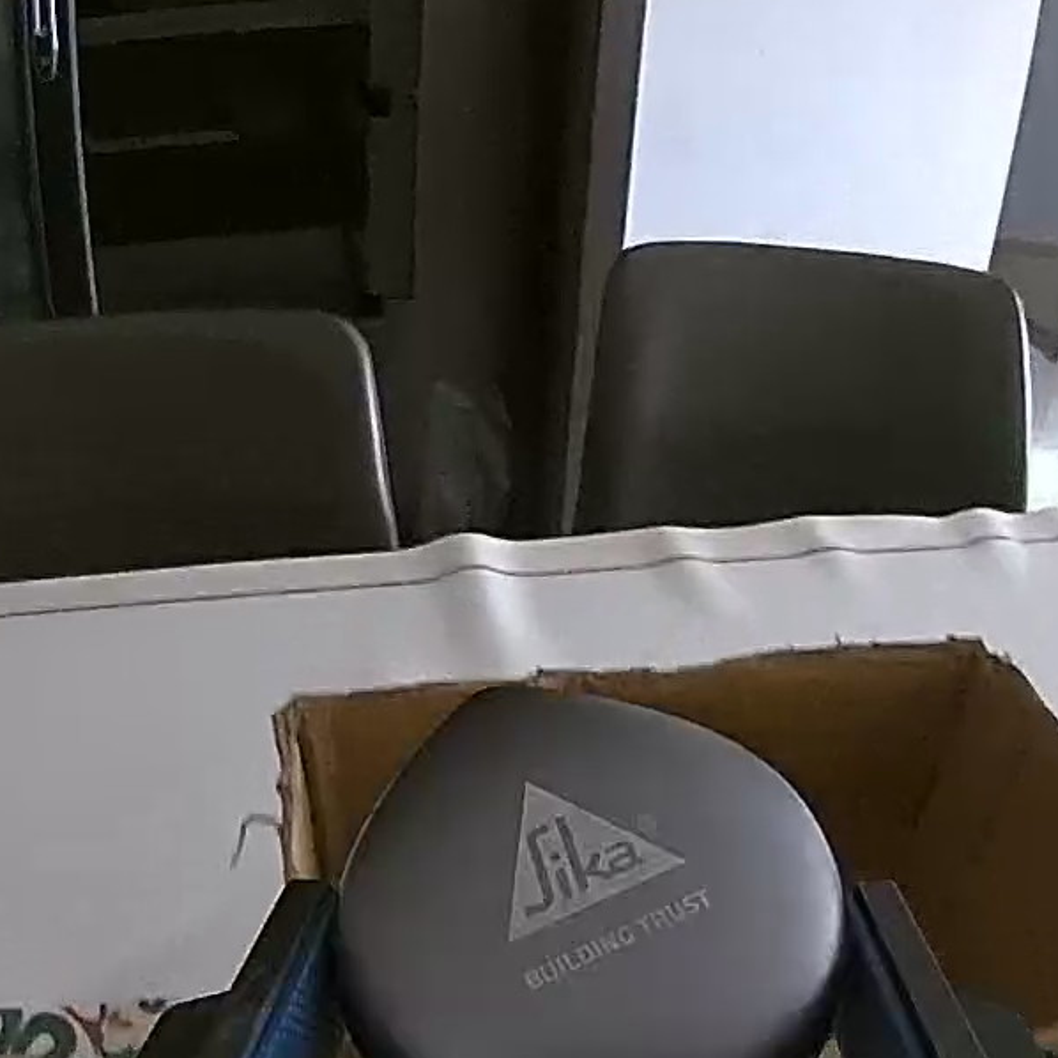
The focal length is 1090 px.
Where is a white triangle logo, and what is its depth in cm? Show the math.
Pixel: (575, 860)
Edges: (516, 861), (653, 878)
Apparent size = √((653 - 516)² + (878 - 861)²) = 138 px
Physical size ≈ 1.3 cm
Depth = focal length × physical size / apparent size = 1090 × 1.3 / 138 = 10.3 cm
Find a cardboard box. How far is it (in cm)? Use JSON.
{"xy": [949, 788], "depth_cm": 37.9}
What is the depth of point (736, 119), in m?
1.327
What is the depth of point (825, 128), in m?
1.362
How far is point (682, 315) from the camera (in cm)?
81.2
